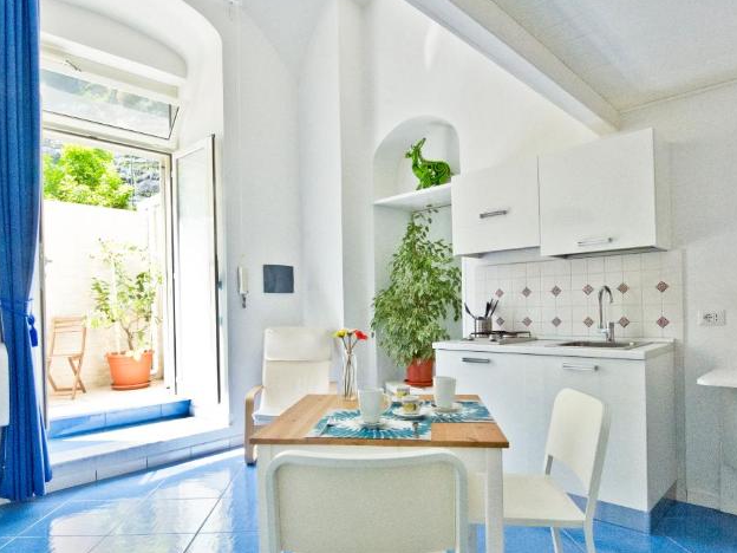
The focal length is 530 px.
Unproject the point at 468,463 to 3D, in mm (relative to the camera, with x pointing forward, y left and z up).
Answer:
(1643, -315, -598)

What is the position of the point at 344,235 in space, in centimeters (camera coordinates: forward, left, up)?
(435, 20, 32)

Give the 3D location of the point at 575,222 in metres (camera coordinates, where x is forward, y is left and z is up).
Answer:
(2.98, -1.14, 0.29)

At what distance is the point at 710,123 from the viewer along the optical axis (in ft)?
9.58

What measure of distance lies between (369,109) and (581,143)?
1.94 m

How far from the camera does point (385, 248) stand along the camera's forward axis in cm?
453

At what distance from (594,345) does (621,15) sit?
5.22 feet

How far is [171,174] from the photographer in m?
4.83

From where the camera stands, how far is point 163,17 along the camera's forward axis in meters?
4.30

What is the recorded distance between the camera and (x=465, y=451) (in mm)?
1572

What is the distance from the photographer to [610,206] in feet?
9.45

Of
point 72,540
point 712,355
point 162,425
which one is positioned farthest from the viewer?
point 162,425

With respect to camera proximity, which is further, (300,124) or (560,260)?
(300,124)

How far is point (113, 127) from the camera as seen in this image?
440 cm

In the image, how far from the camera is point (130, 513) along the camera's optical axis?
275 centimetres

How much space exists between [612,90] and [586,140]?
38 cm

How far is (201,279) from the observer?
4.48m

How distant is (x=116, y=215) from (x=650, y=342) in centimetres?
553

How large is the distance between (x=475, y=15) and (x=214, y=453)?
339 cm

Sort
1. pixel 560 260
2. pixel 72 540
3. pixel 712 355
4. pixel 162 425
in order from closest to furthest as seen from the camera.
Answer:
pixel 72 540 → pixel 712 355 → pixel 560 260 → pixel 162 425

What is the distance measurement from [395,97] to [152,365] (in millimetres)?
3785

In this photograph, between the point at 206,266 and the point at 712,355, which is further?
the point at 206,266

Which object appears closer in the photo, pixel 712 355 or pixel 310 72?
pixel 712 355
